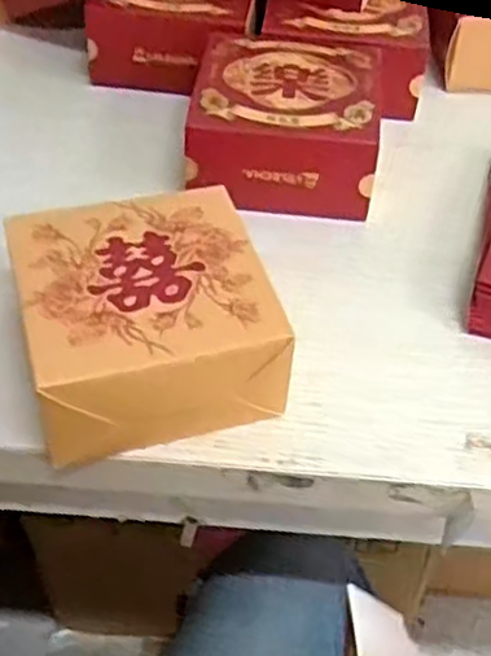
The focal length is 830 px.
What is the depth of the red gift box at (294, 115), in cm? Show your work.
Opposite edges: (185, 126), (381, 126)
Physical size ≈ 11.2 cm
Apparent size = 381 − 185 = 196 px
Depth = focal length × physical size / apparent size = 830 × 11.2 / 196 = 47.4 cm
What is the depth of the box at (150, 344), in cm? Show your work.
Opposite edges: (26, 352), (280, 301)
Physical size ≈ 11.3 cm
Apparent size = √((280 − 26)² + (352 − 301)²) = 259 px
Depth = focal length × physical size / apparent size = 830 × 11.3 / 259 = 36.2 cm
